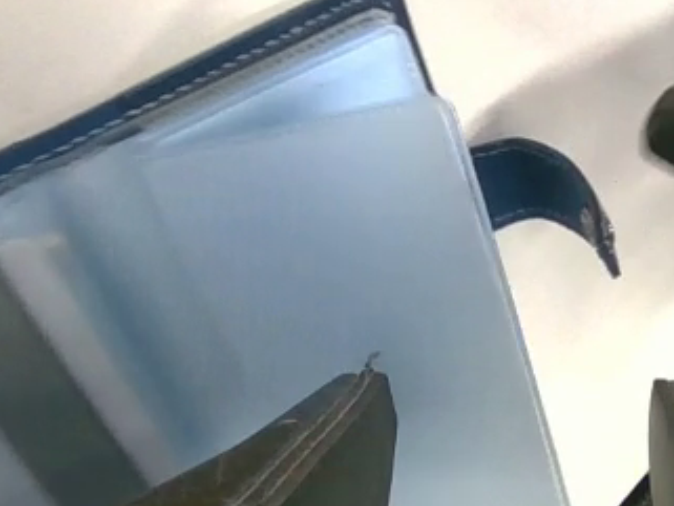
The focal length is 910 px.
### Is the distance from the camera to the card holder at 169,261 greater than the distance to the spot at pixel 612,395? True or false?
false

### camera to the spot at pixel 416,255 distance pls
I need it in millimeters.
151 millimeters

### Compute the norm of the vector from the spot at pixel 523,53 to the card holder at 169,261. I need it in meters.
0.097 meters

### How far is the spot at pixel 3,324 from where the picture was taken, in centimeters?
14.5 centimeters

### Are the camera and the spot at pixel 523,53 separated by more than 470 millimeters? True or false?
false

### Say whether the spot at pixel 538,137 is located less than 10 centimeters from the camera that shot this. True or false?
false

